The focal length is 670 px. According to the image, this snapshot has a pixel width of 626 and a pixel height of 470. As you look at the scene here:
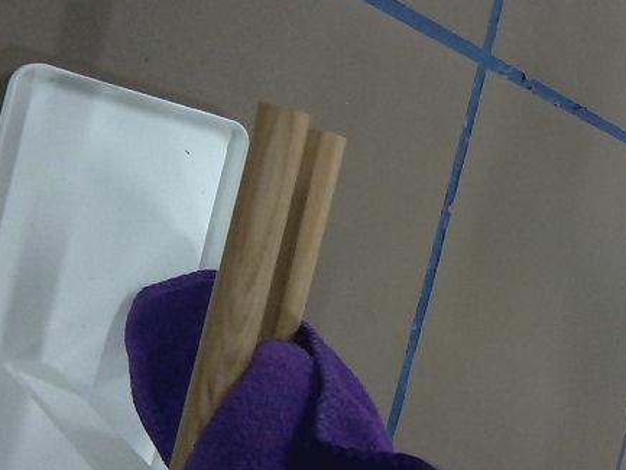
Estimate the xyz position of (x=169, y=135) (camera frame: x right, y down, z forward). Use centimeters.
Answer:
(-6.5, -4.5, 31.0)

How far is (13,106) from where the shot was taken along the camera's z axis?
0.267m

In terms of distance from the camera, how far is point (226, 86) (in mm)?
324

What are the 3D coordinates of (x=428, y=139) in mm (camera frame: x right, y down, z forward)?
(74, -61, 422)

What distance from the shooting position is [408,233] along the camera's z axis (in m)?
0.429

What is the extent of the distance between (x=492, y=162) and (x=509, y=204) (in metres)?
0.042

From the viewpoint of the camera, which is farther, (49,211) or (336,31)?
(336,31)

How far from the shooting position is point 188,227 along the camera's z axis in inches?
12.88

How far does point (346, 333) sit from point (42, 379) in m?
0.177

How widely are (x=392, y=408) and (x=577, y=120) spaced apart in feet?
0.904

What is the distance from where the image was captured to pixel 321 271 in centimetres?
38.9

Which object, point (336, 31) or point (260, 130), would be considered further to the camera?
point (336, 31)

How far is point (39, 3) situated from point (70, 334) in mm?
137

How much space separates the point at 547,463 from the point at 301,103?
441 mm

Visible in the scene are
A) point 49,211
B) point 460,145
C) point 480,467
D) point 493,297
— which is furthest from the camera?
point 480,467

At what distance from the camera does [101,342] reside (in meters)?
0.312

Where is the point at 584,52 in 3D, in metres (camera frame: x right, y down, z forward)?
(0.217, -0.146, 0.516)

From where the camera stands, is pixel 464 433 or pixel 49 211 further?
pixel 464 433

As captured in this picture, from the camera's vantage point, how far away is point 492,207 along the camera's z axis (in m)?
0.481

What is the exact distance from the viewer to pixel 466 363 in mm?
499

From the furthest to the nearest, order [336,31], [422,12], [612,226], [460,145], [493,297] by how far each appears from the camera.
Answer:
[612,226], [493,297], [460,145], [422,12], [336,31]

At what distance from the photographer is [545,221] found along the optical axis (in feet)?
1.740

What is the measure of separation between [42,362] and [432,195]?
0.821ft
